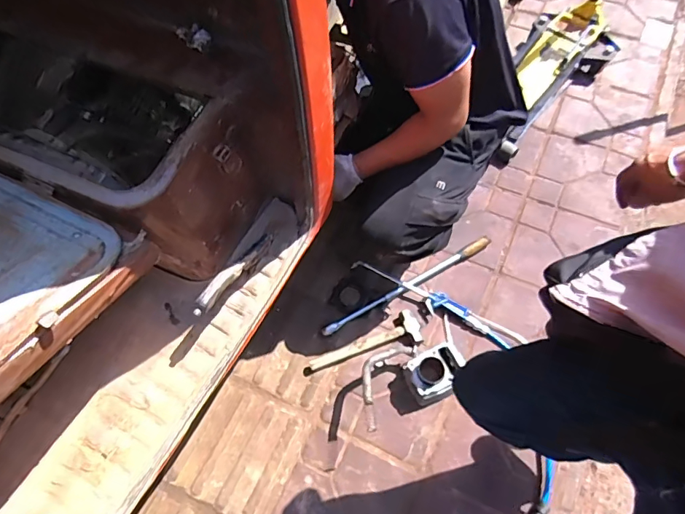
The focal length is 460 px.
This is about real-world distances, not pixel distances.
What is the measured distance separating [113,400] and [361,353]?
0.63 m

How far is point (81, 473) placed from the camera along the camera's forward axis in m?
0.82

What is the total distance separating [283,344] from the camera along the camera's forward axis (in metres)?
1.31

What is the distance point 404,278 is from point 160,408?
0.78m

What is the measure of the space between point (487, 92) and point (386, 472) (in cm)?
93.7

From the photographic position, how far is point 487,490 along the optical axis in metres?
1.10

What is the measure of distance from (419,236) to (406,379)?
1.360ft

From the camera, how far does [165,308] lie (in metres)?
0.92

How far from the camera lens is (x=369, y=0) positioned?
778 millimetres

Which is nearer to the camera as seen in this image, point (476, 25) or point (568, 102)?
point (476, 25)

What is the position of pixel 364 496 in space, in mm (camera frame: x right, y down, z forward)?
(55, 593, 1123)

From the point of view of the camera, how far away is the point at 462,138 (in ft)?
3.41

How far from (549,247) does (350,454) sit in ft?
2.83

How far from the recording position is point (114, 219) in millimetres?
774

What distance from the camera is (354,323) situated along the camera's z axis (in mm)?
1316

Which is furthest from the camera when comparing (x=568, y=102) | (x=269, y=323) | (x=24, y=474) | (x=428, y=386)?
(x=568, y=102)

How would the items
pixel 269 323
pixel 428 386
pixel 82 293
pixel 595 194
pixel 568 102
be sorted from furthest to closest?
pixel 568 102 > pixel 595 194 > pixel 269 323 > pixel 428 386 > pixel 82 293

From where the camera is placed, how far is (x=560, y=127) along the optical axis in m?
1.63

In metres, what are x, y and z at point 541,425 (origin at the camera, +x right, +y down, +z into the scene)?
(0.280, 0.238, 0.636)

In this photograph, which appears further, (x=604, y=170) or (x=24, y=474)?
(x=604, y=170)

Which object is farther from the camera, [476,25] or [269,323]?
[269,323]

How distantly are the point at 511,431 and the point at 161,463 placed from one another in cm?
60.2

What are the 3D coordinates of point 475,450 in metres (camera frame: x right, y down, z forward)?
(0.337, 0.490, 1.144)
